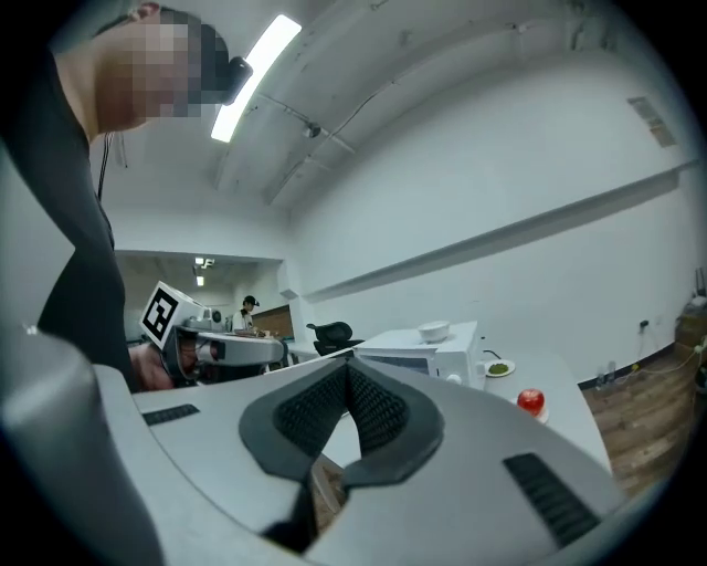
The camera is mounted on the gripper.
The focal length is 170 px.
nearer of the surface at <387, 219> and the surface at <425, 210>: the surface at <425, 210>
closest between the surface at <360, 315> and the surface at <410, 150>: the surface at <410, 150>
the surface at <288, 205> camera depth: 286cm
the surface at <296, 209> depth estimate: 282cm
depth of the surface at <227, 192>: 217cm
